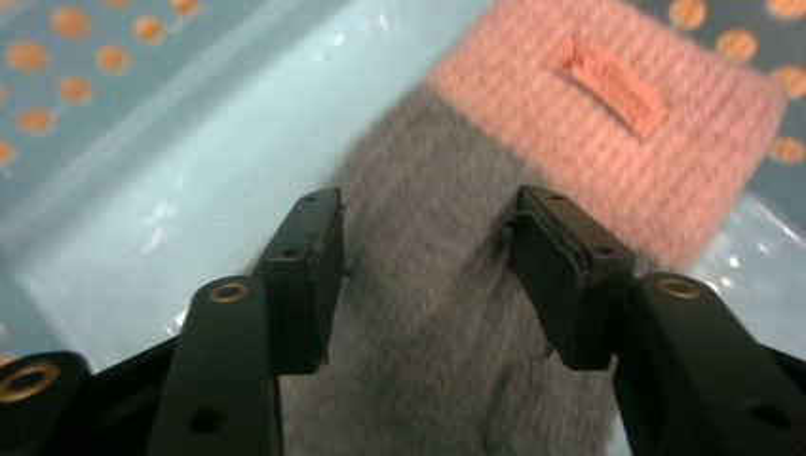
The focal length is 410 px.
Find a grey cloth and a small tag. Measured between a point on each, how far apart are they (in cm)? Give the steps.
Grey cloth: pixel (419, 314), depth ≈ 10.1 cm
Small tag: pixel (613, 86), depth ≈ 10.4 cm
Offset in the image plane ≈ 7.5 cm
Depth offset = 10.4 − 10.1 = 0.3 cm
Total distance = √(offset in the image plane² + depth offset²) = √(7.5² + 0.3²) = 7.5 cm
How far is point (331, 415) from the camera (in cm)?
9.6
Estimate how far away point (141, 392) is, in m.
0.064
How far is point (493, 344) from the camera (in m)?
0.103
